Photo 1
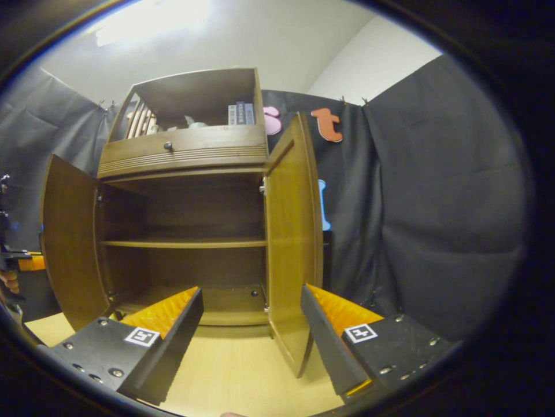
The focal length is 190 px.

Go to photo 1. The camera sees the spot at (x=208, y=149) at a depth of 0.43 m.
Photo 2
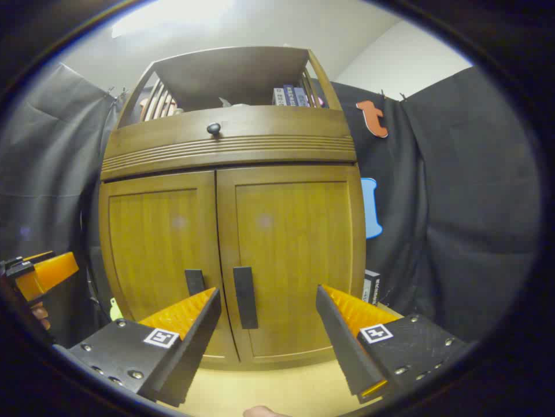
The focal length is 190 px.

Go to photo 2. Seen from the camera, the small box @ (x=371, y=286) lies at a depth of 0.40 m.
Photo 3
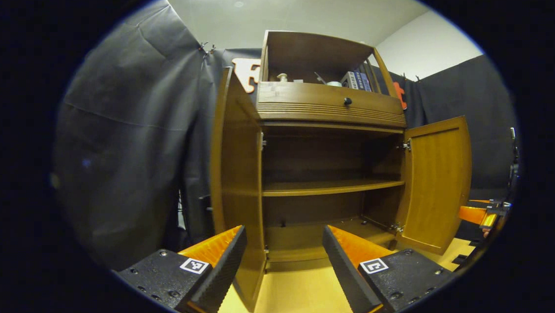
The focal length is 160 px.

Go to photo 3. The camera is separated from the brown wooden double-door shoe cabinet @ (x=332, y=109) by 0.43 m.
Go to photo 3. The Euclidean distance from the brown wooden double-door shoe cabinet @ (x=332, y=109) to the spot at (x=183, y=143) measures 0.60 m.
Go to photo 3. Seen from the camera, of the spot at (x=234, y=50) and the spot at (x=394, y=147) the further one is the spot at (x=234, y=50).
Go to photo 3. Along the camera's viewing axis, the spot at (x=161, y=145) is 0.47 m out.
